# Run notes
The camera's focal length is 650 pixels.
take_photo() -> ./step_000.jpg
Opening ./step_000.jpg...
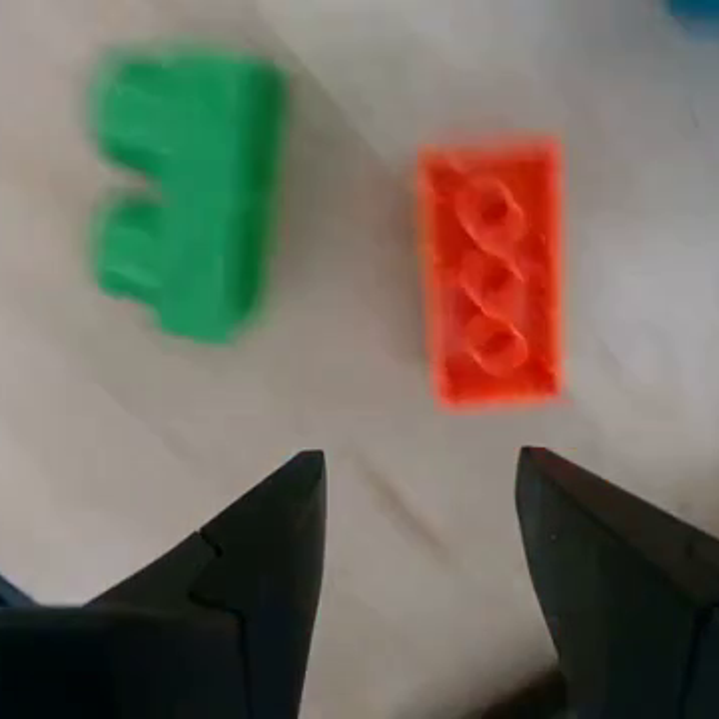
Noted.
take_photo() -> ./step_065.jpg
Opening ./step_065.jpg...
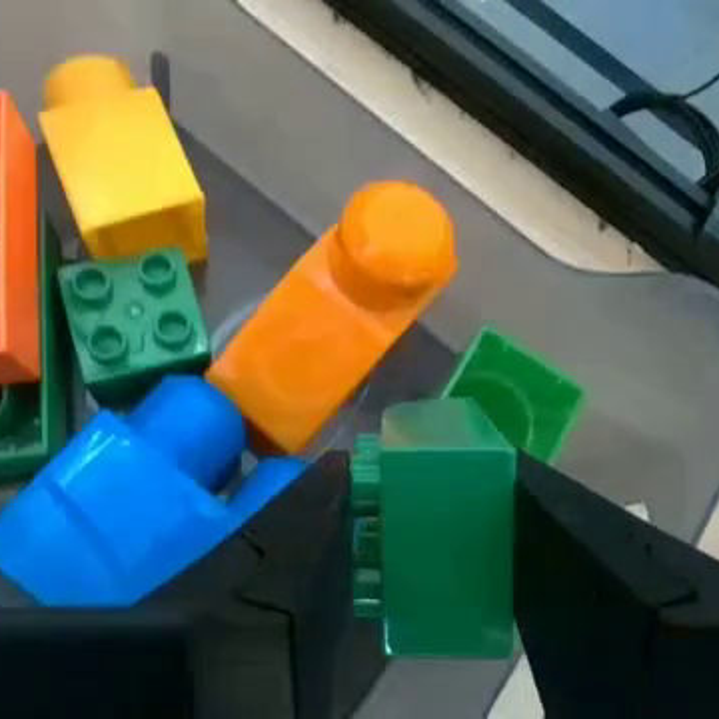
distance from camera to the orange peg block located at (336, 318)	15.6 cm.
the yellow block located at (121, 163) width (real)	3.2 cm.
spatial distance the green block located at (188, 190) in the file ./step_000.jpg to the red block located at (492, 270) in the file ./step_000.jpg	7.3 cm.
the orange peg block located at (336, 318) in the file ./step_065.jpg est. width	3.1 cm.
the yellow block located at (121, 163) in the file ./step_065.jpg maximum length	5.7 cm.
